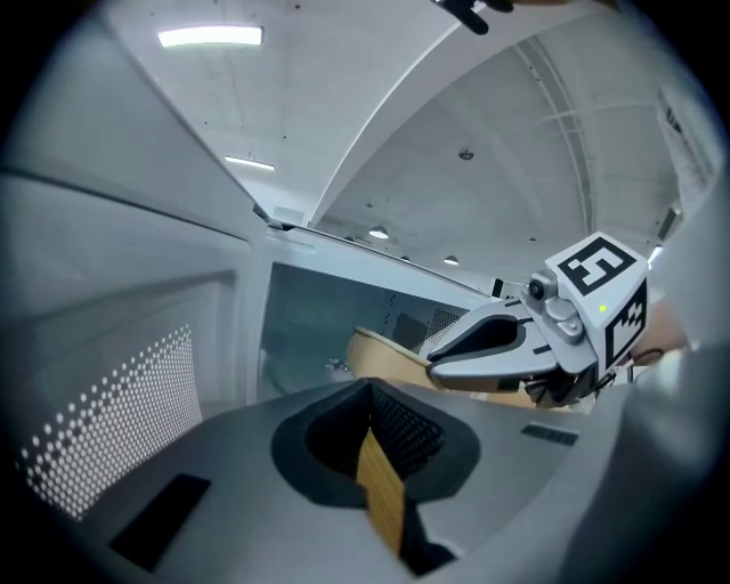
- depth of the spot at [338, 373]: 0.295 meters
- depth of the spot at [349, 176]: 1.885 meters
- depth of the container located at [382, 357]: 0.147 meters
- depth of the spot at [444, 288]: 0.209 meters
- depth of the spot at [222, 362]: 0.081 meters
- depth of the spot at [489, 199]: 3.027 meters
- 3D dist the container located at [382, 357] to the spot at [349, 176]: 2.302 meters
